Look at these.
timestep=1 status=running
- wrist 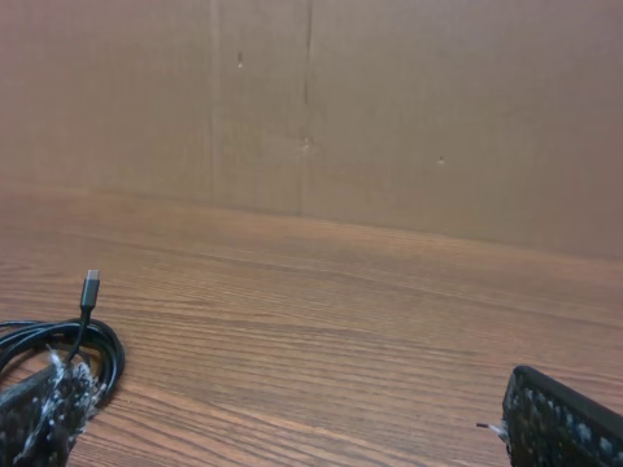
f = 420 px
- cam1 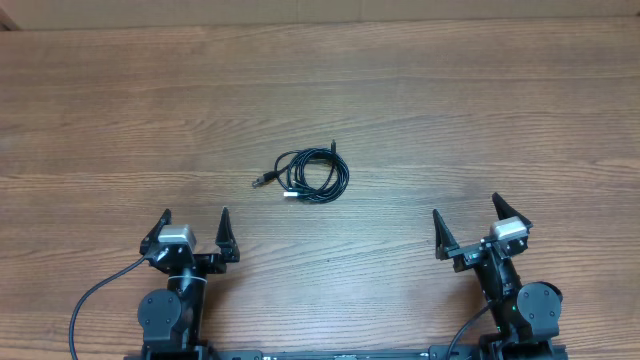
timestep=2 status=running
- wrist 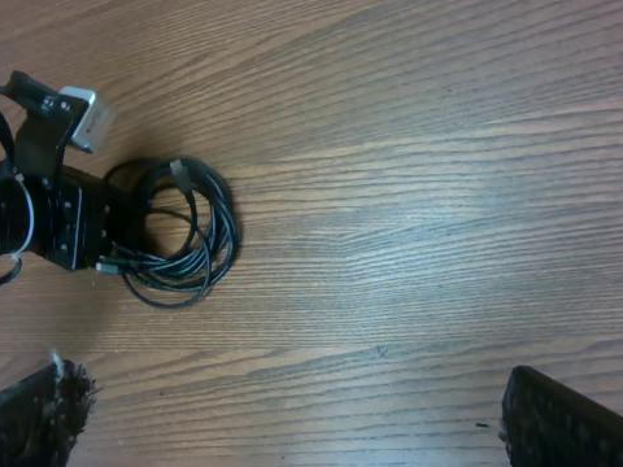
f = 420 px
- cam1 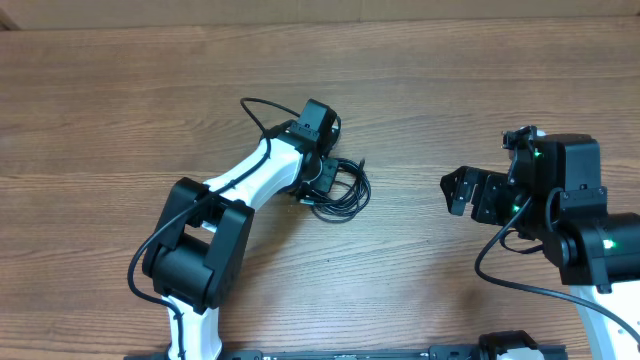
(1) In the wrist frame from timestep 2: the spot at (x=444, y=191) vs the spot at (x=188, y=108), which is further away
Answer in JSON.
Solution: {"result": "spot at (x=188, y=108)"}
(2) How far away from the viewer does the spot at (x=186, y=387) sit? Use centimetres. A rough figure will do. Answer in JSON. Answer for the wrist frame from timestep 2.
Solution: {"result_cm": 37}
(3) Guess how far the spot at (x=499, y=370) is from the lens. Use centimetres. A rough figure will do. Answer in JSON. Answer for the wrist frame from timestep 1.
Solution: {"result_cm": 37}
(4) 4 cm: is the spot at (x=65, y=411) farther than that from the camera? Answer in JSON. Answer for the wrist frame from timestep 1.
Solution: {"result": true}
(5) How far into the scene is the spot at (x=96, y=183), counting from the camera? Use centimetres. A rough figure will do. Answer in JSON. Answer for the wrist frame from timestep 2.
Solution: {"result_cm": 32}
